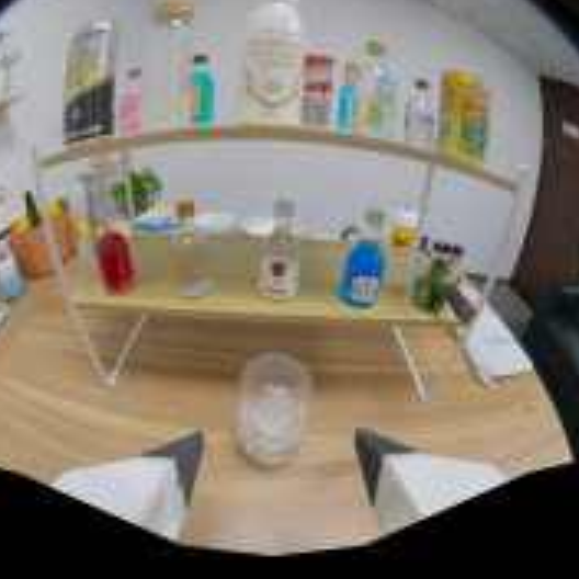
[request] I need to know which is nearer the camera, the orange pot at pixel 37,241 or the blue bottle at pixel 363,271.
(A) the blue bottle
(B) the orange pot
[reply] (A)
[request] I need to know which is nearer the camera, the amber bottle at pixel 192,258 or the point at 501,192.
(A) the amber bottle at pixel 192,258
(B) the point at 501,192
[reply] (A)
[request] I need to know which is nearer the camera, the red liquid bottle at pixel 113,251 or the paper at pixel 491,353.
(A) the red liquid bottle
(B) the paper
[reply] (A)
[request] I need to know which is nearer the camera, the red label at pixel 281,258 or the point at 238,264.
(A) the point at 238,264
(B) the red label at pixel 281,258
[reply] (B)
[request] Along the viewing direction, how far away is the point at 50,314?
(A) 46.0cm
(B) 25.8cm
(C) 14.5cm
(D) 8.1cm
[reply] (A)
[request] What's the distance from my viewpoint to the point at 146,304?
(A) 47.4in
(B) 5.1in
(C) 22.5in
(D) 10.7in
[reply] (D)
